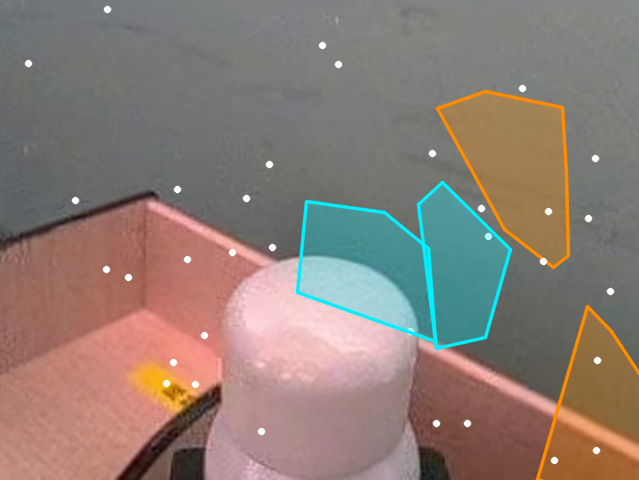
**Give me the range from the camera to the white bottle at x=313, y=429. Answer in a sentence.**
The camera is separated from the white bottle at x=313, y=429 by 12.5 centimetres.

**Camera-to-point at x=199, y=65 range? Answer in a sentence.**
The depth at the point at x=199, y=65 is 38.9 centimetres.

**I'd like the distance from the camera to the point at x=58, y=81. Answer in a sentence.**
The depth at the point at x=58, y=81 is 46.3 centimetres.

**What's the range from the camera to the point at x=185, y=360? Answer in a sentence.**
The camera sees the point at x=185, y=360 at a depth of 31.7 centimetres.

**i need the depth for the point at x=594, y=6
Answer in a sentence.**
In camera coordinates, the point at x=594, y=6 has a depth of 27.0 centimetres.

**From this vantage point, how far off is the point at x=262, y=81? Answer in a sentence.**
Along the camera's viewing axis, the point at x=262, y=81 is 36.8 centimetres out.

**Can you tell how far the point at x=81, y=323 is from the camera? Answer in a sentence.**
Along the camera's viewing axis, the point at x=81, y=323 is 32.1 centimetres out.

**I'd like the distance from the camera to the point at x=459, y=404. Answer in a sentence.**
The point at x=459, y=404 lies at roughly 24.9 centimetres from the camera.

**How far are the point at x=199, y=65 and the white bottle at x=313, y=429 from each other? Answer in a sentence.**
The real-world distance between the point at x=199, y=65 and the white bottle at x=313, y=429 is approximately 29.5 centimetres.

